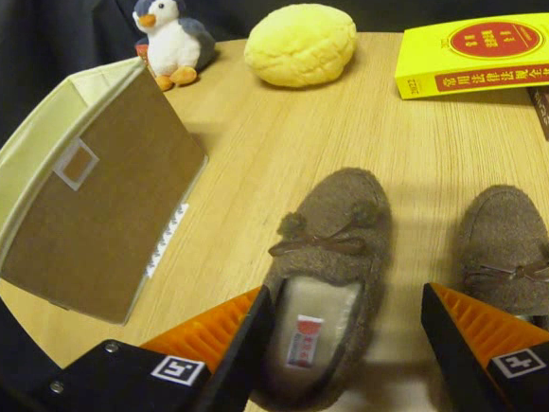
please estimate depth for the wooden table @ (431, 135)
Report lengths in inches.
12.4 inches

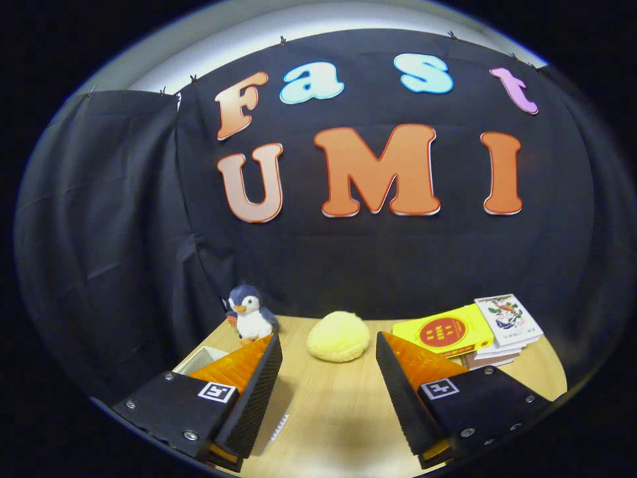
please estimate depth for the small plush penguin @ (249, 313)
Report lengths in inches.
23.7 inches

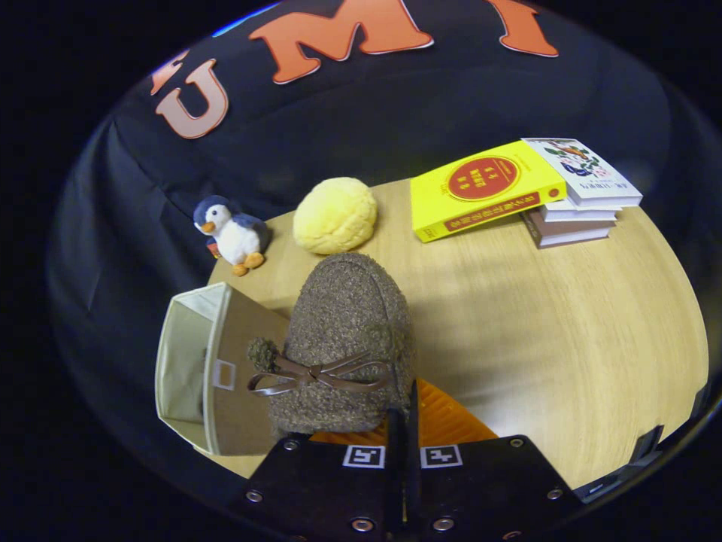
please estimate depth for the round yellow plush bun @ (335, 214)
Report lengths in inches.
16.1 inches

